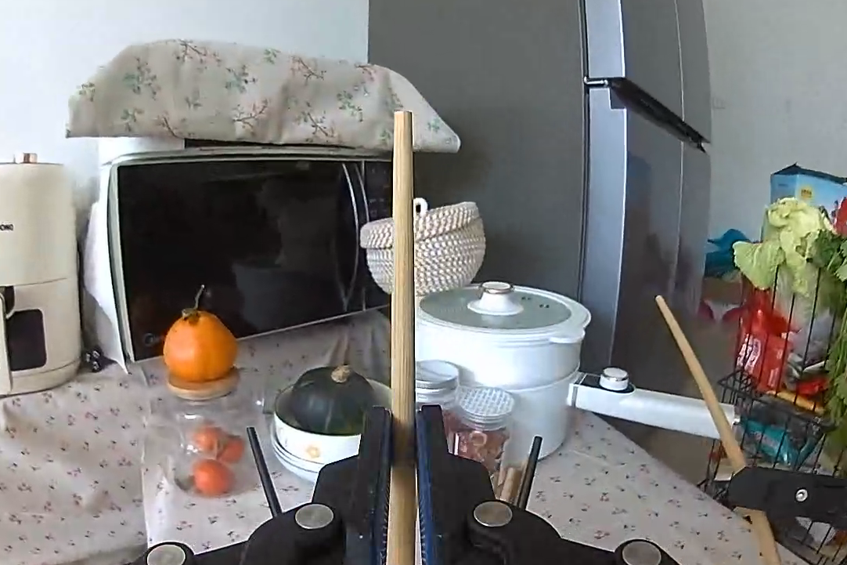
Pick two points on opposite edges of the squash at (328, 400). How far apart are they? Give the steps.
Real span ≈ 10.7 cm
Edge pixels: (282, 400), (376, 400)
Span in pixels = 376 - 282 = 94 px
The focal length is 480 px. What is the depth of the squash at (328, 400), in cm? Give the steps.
Depth = focal length · real span / span in pixels = 480 · 10.7 / 94 = 54.6 cm
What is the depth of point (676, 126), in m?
0.918
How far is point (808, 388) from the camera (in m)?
0.426
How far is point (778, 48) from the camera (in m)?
2.048
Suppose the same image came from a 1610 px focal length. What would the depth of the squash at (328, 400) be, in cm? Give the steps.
Depth = focal length · real span / span in pixels = 1610 · 10.7 / 94 = 183.3 cm
